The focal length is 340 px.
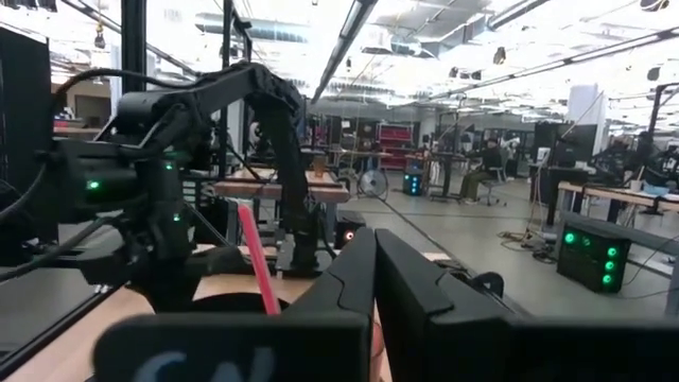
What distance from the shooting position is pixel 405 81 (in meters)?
4.43

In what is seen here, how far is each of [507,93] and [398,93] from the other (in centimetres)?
141.2

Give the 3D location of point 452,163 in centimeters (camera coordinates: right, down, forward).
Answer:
(148.8, -29.0, 442.0)

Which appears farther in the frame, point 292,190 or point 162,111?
point 292,190

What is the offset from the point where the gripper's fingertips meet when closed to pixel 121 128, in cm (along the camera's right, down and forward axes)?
(-24.8, -8.1, 26.0)

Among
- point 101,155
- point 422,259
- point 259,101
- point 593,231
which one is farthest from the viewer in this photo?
point 593,231

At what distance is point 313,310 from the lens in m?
0.06

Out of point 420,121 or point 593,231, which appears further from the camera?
point 420,121

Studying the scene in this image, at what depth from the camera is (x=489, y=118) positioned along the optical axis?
14.861ft

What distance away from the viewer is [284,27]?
3.84 m

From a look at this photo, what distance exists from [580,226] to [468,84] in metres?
2.53

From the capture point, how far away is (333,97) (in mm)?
4488

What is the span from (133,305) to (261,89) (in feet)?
1.36

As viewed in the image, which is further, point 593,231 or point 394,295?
point 593,231

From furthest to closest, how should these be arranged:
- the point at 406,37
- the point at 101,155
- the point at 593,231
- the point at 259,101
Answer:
the point at 406,37, the point at 593,231, the point at 259,101, the point at 101,155

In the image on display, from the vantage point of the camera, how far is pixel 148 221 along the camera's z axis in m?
0.35

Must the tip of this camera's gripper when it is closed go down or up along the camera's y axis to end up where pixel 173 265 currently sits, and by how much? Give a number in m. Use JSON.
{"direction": "down", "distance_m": 0.067}

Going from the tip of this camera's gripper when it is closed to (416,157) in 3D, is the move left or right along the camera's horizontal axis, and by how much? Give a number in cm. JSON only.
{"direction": "right", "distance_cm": 101.3}

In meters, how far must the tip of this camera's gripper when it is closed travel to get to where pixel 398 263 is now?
0.03

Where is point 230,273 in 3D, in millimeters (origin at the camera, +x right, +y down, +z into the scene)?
(-222, 180, 703)

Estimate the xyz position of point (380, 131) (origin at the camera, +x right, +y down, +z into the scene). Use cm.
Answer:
(55.1, -72.0, 444.3)

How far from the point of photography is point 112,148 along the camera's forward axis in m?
0.33

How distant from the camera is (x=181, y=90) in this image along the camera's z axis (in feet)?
1.33

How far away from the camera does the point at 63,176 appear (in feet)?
0.96

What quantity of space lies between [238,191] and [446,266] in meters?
1.05

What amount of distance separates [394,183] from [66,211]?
4.32 meters

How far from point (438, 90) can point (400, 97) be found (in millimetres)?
504
